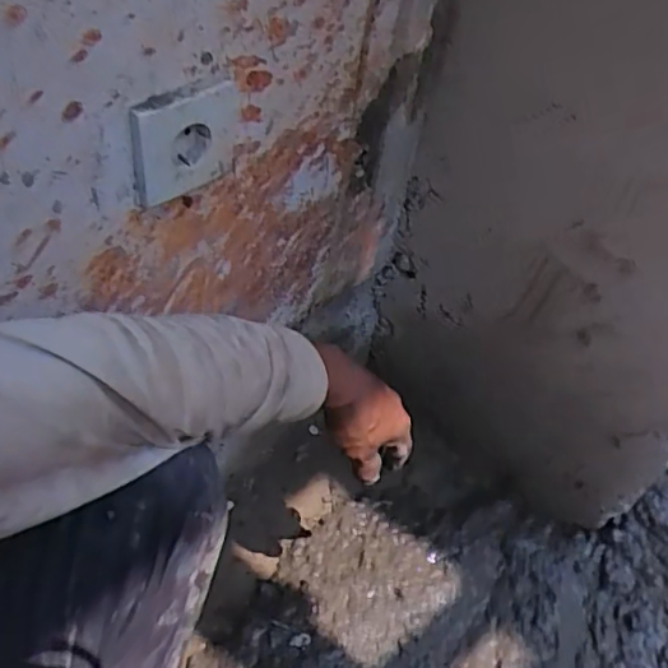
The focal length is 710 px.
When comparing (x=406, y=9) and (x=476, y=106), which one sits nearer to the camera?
(x=406, y=9)

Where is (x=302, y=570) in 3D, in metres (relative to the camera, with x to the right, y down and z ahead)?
(-0.040, 0.305, 0.921)

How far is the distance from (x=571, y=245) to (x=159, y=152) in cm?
42.5

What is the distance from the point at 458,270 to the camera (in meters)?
0.872

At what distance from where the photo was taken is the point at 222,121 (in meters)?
0.564

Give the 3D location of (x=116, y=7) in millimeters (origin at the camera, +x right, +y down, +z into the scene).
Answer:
(-136, -205, 448)

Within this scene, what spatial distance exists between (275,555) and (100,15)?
716 millimetres

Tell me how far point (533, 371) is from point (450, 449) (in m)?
0.245

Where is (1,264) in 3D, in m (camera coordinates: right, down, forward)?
(-0.235, -0.049, 0.506)

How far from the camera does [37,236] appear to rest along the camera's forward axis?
0.516m

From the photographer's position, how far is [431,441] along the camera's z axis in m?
1.075

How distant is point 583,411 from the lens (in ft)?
2.807

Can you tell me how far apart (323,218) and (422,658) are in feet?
1.732

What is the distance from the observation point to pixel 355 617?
0.844 meters

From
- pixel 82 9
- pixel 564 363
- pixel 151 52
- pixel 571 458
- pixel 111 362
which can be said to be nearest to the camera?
pixel 111 362

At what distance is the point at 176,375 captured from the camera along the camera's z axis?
16.67 inches

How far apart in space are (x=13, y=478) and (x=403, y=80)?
54.2cm

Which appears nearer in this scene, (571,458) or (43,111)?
(43,111)

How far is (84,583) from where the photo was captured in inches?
16.12

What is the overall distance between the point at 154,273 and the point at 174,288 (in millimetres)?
33

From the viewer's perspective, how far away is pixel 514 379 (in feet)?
2.985

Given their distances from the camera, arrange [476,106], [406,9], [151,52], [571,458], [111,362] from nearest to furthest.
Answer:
[111,362], [151,52], [406,9], [476,106], [571,458]
